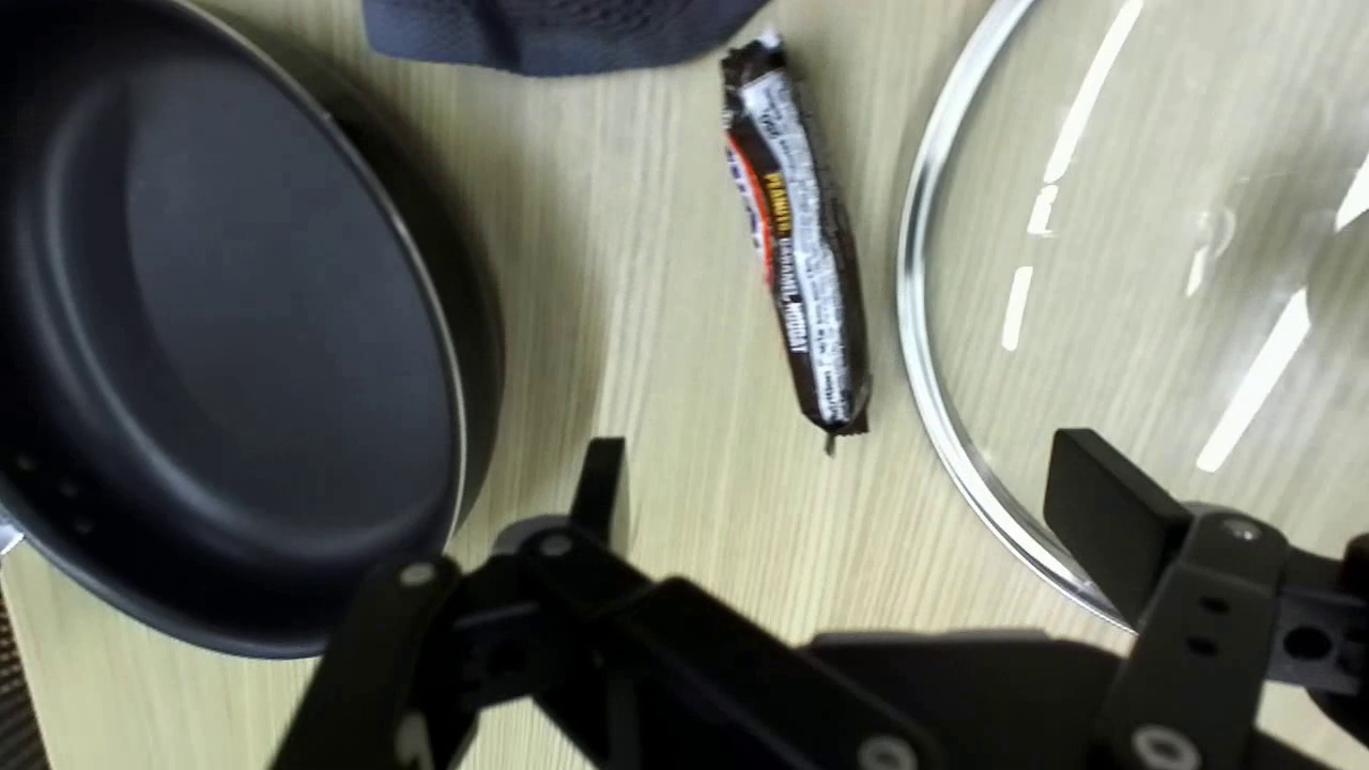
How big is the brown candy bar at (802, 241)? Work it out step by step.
Real span ≈ 13.5 cm
Edge pixels: (744, 45), (860, 434)
Apparent span = √((860 − 744)² + (434 − 45)²) = 406 px
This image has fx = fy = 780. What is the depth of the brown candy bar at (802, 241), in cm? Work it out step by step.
Depth = focal length × real span / apparent span = 780 × 13.5 / 406 = 25.9 cm
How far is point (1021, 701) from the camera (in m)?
0.088
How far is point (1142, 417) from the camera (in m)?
0.270
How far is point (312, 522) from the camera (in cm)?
38.3
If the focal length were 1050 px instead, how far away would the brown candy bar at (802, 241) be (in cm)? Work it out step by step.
Depth = focal length × real span / apparent span = 1050 × 13.5 / 406 = 34.9 cm
